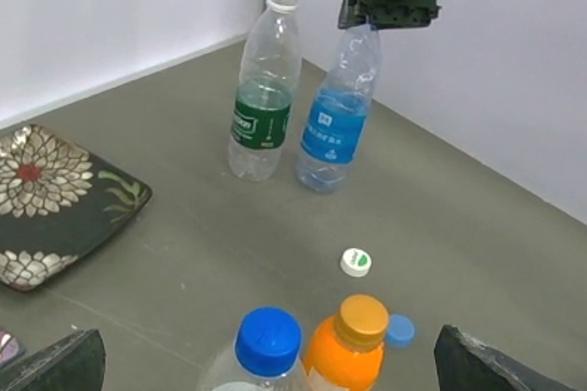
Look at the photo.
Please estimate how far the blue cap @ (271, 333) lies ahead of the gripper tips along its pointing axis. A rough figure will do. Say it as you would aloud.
seven centimetres
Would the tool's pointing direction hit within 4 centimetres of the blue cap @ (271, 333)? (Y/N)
N
